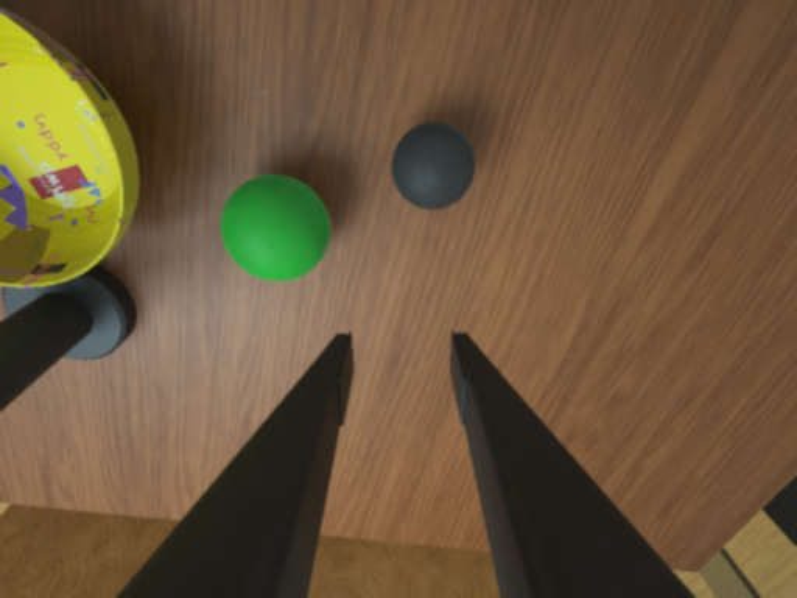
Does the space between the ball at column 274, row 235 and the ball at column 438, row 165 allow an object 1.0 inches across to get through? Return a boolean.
True
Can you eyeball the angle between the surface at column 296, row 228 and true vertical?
Approx. 53 deg
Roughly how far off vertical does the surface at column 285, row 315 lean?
Approx. 90 deg
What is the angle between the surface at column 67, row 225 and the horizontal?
Approx. 50 deg
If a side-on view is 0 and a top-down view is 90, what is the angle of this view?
Approx. 62 deg
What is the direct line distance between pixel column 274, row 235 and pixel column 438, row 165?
Approx. 4.3 inches
